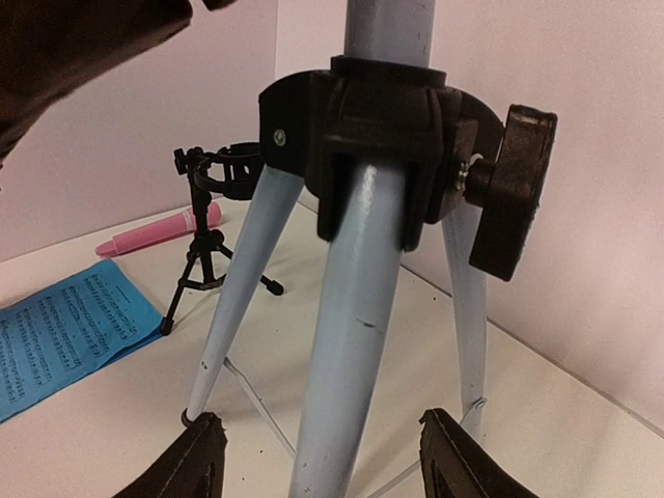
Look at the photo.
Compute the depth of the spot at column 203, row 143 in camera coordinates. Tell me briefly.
About 0.676 metres.

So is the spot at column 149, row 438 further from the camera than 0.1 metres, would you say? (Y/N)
Y

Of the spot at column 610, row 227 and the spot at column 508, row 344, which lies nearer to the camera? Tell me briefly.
The spot at column 610, row 227, I think.

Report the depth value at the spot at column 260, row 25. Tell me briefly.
Maybe 0.624 metres.

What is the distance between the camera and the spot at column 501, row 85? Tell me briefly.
The spot at column 501, row 85 sits about 0.363 metres away.

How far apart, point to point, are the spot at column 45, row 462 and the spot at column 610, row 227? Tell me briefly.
Somewhere around 0.632 metres.

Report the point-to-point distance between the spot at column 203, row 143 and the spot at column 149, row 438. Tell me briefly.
I get 0.566 metres.

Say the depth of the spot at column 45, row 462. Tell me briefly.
Depth: 0.224 metres.

